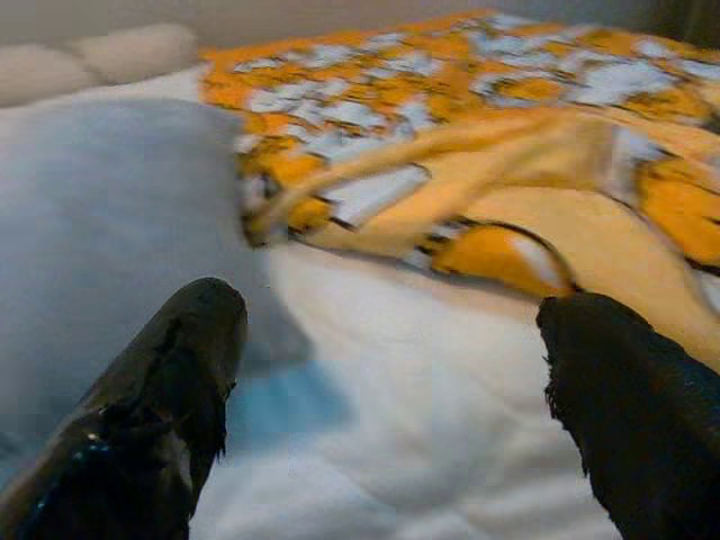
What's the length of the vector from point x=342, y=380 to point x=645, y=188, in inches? 11.7in
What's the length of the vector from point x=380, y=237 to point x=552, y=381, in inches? 11.5in
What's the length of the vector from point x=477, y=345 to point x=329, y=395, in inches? 4.4in
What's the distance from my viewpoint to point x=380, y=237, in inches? 15.2in
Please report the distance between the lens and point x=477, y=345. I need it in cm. 33.0cm
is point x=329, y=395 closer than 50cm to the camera yep
